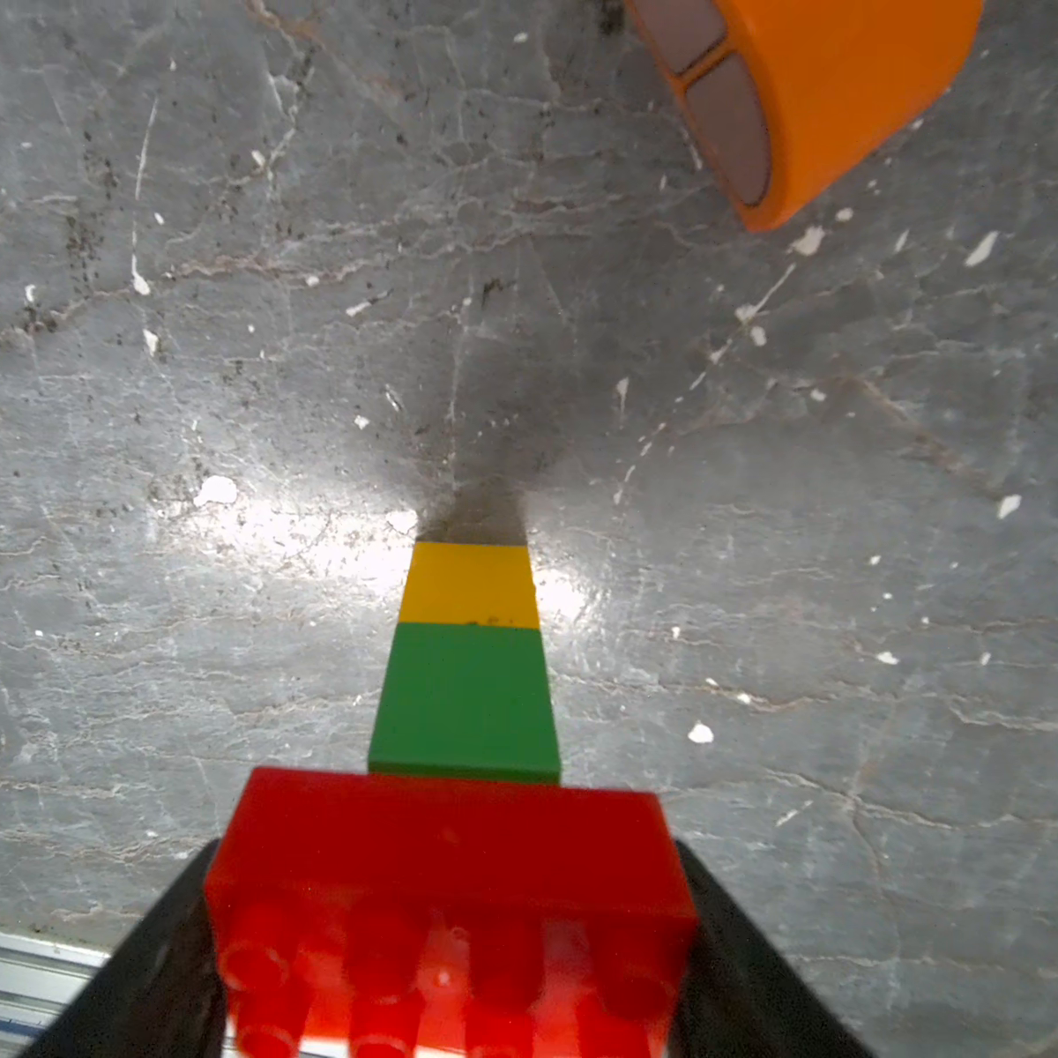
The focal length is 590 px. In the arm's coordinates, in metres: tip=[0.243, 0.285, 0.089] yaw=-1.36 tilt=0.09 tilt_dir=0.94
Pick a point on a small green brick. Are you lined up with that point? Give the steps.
Small green brick: at (467, 703)
Going straight down, the gripper lands at: (455, 868)
Offset right in the picture ≈ 0.001 m
Offset up in the picture ≈ 0.012 m
Picture right, in the arm's axes = (cos(yaw), sin(yaw)) = (cos(-1.36), sin(-1.36)) = (0.209, -0.978)
Picture up, in the arm's axes = (-sin(yaw), cos(yaw)) = (0.978, 0.209)
Move = offset right × picture right + offset up × picture up = 0.001 × (0.209, -0.978) + 0.012 × (0.978, 0.209) = (0.012, 0.002) m
Goal = tip + move = (0.243, 0.285) + (0.012, 0.002) = (0.255, 0.287) m
Distance to move = √(0.012² + 0.002²) = 0.012 m
Lined up (within 0.02 m)? 0.012 < 0.02, so yes
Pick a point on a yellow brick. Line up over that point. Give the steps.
Yellow brick: at (467, 582)
Going straight down, the gripper lands at: (455, 868)
Offset right in the picture ≈ -0.001 m
Offset up in the picture ≈ 0.016 m
Picture right, in the arm's axes = (cos(yaw), sin(yaw)) = (cos(-1.36), sin(-1.36)) = (0.209, -0.978)
Picture up, in the arm's axes = (-sin(yaw), cos(yaw)) = (0.978, 0.209)
Move = offset right × picture right + offset up × picture up = -0.001 × (0.209, -0.978) + 0.016 × (0.978, 0.209) = (0.015, 0.004) m
Goal = tip + move = (0.243, 0.285) + (0.015, 0.004) = (0.258, 0.289) m
Distance to move = √(0.015² + 0.004²) = 0.016 m
Lined up to begin with (within 0.02 m)? 0.016 < 0.02, so yes
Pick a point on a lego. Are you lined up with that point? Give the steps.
Lego: at (467, 916)
Going straight down, the gripper lands at: (455, 868)
Offset right in the picture ≈ 0.002 m
Offset up in the picture ≈ 0.011 m (measured in the arm's xy plane; from this camera angle, the point appears below the landing spot)
Picture right, in the arm's axes = (cos(yaw), sin(yaw)) = (cos(-1.36), sin(-1.36)) = (0.209, -0.978)
Picture up, in the arm's axes = (-sin(yaw), cos(yaw)) = (0.978, 0.209)
Move = offset right × picture right + offset up × picture up = 0.002 × (0.209, -0.978) + 0.011 × (0.978, 0.209) = (0.011, 0.000) m
Goal = tip + move = (0.243, 0.285) + (0.011, 0.000) = (0.254, 0.285) m
Distance to move = √(0.011² + 0.000²) = 0.011 m
Lined up (within 0.02 m)? 0.011 < 0.02, so yes
